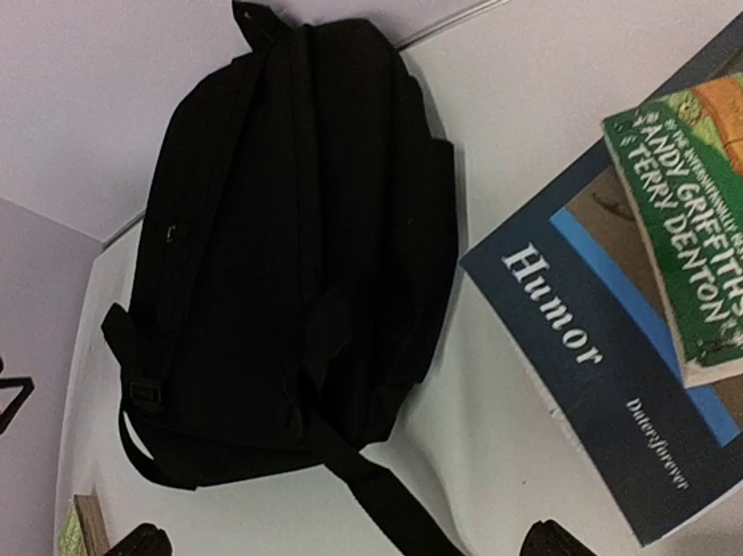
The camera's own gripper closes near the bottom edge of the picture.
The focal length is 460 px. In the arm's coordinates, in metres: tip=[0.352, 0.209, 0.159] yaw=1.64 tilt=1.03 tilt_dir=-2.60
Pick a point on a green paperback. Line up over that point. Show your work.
Green paperback: pixel (721, 226)
Where the gripper would land: (543, 514)
Error right in the picture: about 0.113 m
Error up in the picture: about 0.099 m
Picture right, in the arm's axes = (cos(yaw), sin(yaw)) = (cos(1.64), sin(1.64)) = (-0.069, 0.998)
Picture up, in the arm's axes = (-sin(yaw), cos(yaw)) = (-0.998, -0.069)
Move = error right * picture right + error up * picture up = 0.113 * (-0.069, 0.998) + 0.099 * (-0.998, -0.069) = (-0.107, 0.106) m
Target = tip + move = (0.352, 0.209) + (-0.107, 0.106) = (0.245, 0.315) m
Length of the move = sqrt((-0.107)^2 + 0.106^2) = 0.151 m
Lined up already (within 0.02 m)? 0.151 >= 0.02, so no
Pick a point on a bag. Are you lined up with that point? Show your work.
Bag: pixel (293, 241)
Where the gripper would land: (543, 514)
Error right in the picture: about -0.133 m
Error up in the picture: about 0.189 m
Picture right, in the arm's axes = (cos(yaw), sin(yaw)) = (cos(1.64), sin(1.64)) = (-0.069, 0.998)
Picture up, in the arm's axes = (-sin(yaw), cos(yaw)) = (-0.998, -0.069)
Move = error right * picture right + error up * picture up = -0.133 * (-0.069, 0.998) + 0.189 * (-0.998, -0.069) = (-0.179, -0.146) m
Target = tip + move = (0.352, 0.209) + (-0.179, -0.146) = (0.173, 0.063) m
Length of the move = sqrt((-0.179)^2 + (-0.146)^2) = 0.231 m
Lined up (within 0.02 m)? 0.231 >= 0.02, so no
